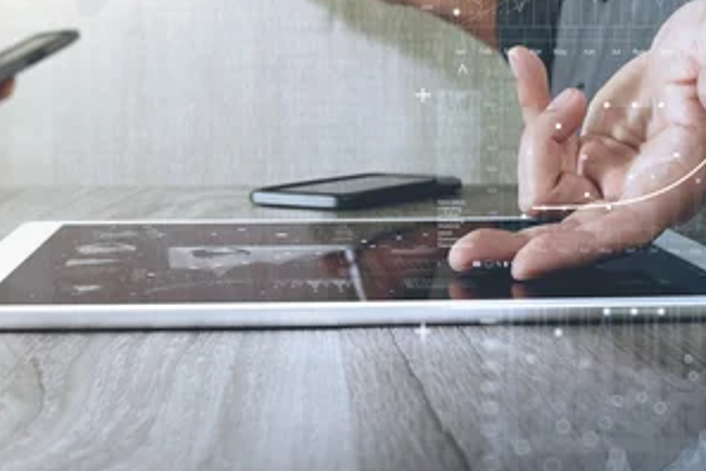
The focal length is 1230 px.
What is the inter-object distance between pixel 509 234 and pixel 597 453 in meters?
0.33

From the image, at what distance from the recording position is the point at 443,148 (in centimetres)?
174

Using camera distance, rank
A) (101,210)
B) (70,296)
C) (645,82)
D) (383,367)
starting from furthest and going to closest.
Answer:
(101,210)
(645,82)
(70,296)
(383,367)

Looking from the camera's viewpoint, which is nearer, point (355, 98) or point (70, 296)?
point (70, 296)

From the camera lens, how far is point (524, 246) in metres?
0.69

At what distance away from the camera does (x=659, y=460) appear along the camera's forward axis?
15.5 inches

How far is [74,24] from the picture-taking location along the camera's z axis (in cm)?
169

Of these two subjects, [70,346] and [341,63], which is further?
[341,63]

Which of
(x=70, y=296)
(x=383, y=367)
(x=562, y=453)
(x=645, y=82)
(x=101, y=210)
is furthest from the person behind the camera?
(x=101, y=210)

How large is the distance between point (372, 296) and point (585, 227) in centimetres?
16

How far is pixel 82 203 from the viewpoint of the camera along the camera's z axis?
115 centimetres

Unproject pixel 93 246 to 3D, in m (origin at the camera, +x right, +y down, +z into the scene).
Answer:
(-0.17, 0.01, 0.81)

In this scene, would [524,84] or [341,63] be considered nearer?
[524,84]

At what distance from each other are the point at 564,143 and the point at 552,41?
0.26 m

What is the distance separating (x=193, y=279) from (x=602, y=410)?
0.95 ft

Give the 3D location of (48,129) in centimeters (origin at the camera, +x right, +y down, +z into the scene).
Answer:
(-42, -15, 170)

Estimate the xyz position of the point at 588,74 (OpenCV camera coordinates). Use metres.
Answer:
(0.17, -0.11, 0.88)

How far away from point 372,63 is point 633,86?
932mm

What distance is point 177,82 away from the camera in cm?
170

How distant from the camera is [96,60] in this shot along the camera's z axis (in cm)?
169

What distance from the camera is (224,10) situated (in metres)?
1.68

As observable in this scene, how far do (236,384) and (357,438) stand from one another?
9cm

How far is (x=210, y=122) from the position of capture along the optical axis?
5.62 ft
